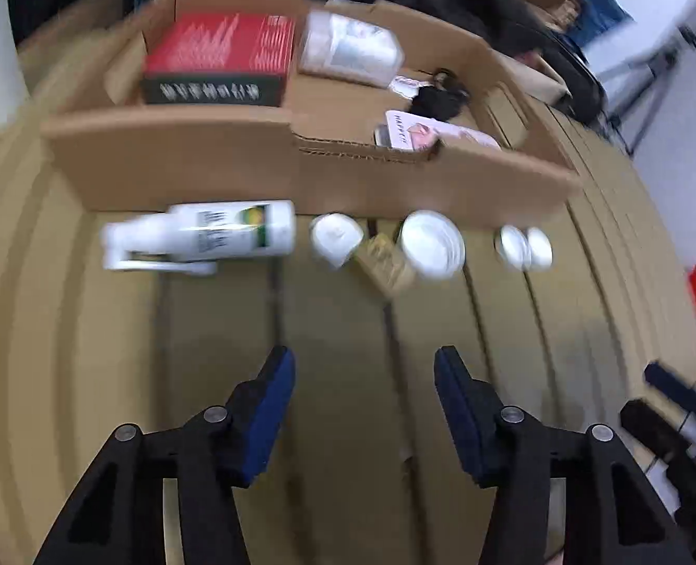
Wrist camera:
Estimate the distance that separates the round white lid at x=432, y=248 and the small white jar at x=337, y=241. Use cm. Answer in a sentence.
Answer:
They're about 5.2 centimetres apart.
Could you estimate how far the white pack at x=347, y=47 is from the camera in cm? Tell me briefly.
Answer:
20.0 centimetres from the camera.
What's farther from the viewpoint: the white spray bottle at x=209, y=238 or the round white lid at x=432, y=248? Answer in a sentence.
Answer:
It would be the round white lid.
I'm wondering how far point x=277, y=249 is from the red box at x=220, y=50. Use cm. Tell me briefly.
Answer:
Close to 15.5 centimetres.
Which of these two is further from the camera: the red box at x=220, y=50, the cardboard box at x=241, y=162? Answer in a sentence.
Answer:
I think the red box.
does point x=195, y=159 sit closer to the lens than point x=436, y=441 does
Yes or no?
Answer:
yes
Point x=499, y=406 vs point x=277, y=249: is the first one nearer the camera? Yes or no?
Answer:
yes
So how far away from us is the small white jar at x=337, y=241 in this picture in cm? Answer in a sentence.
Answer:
Its depth is about 16.7 centimetres.
